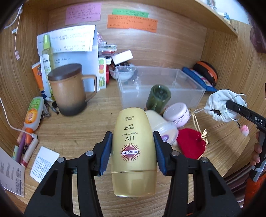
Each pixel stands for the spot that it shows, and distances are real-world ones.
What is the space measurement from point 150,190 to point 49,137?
237 mm

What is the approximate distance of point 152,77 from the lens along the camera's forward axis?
0.372 m

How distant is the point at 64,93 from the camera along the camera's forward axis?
18.7cm

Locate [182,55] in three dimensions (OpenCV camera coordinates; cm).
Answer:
(26.2, -27.9, 44.3)

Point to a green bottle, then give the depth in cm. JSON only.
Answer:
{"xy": [159, 97], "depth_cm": 18.2}

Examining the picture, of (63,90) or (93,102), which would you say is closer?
(63,90)

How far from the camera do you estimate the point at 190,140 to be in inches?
7.51

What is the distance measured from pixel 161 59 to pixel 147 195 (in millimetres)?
506

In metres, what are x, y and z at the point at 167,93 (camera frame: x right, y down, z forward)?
(0.068, -0.028, 0.188)

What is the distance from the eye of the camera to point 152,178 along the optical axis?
0.076 meters

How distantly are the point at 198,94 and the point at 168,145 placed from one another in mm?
258

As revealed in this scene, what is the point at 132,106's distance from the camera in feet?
0.804

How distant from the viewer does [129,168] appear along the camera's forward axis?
78 millimetres

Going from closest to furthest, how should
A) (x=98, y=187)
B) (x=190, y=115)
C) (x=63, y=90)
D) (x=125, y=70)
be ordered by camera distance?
(x=98, y=187)
(x=63, y=90)
(x=190, y=115)
(x=125, y=70)

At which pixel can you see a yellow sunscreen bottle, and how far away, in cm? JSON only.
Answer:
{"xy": [133, 146], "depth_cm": 9.0}

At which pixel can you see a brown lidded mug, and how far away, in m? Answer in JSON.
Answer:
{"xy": [68, 90], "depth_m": 0.189}

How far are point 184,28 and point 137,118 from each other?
0.525m

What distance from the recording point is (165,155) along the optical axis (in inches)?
2.92

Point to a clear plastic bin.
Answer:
(187, 80)

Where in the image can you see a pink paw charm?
(245, 130)

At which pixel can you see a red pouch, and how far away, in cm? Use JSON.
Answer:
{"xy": [191, 144], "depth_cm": 18.5}

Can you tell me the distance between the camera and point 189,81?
1.062ft

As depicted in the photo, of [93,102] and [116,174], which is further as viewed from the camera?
[93,102]
